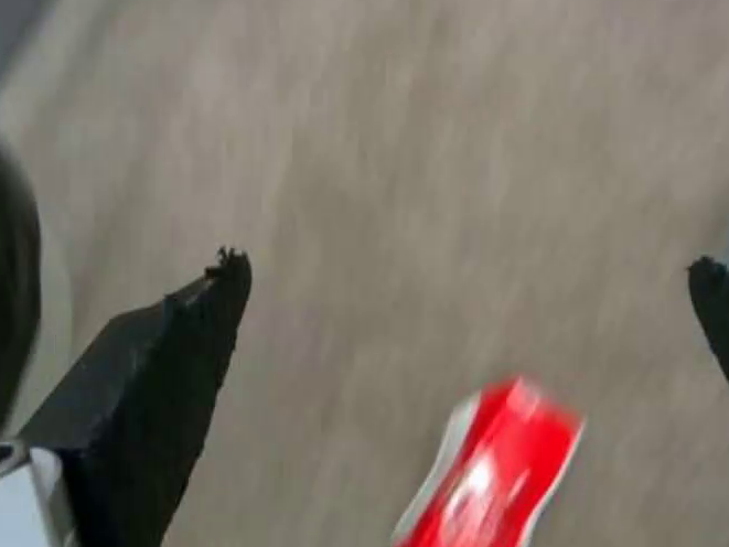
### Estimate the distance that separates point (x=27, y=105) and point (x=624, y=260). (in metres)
0.740 metres.

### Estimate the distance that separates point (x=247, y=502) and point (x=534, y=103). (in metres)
0.395 metres.

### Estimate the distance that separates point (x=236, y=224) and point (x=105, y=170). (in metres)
0.194 metres.

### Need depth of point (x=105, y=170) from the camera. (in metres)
0.661 metres.

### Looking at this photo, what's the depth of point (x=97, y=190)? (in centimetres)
65.1 centimetres.

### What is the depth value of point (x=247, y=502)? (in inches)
18.2 inches.

